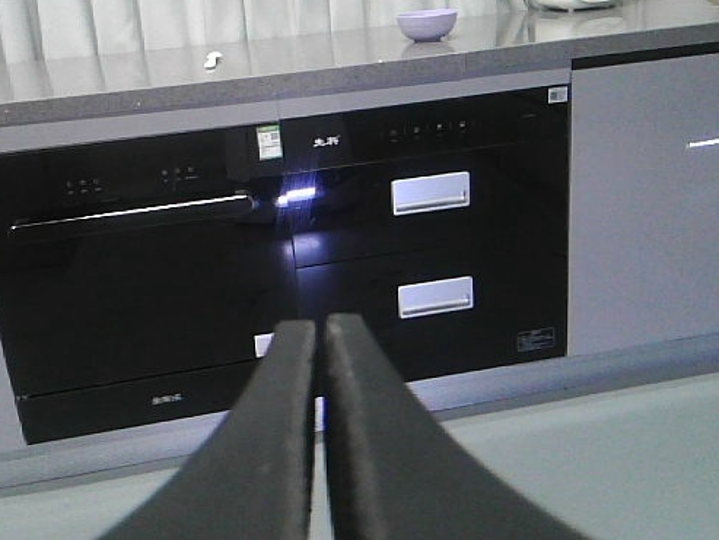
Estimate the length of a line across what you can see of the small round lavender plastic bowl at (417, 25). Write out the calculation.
Physical size ≈ 11.3 cm
Opposite edges: (398, 25), (452, 25)
Size in the image = 452 − 398 = 54 px
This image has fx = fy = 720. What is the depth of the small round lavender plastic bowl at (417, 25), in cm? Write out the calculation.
Distance = focal length × physical size ÷ size in the image = 720 × 11.3 ÷ 54 = 150.7 cm
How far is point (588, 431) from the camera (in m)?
1.55
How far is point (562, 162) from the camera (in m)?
1.49
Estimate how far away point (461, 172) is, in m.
1.46
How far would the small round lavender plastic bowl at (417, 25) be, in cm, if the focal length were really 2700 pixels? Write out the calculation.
Distance = focal length × physical size ÷ size in the image = 2700 × 11.3 ÷ 54 = 565.0 cm
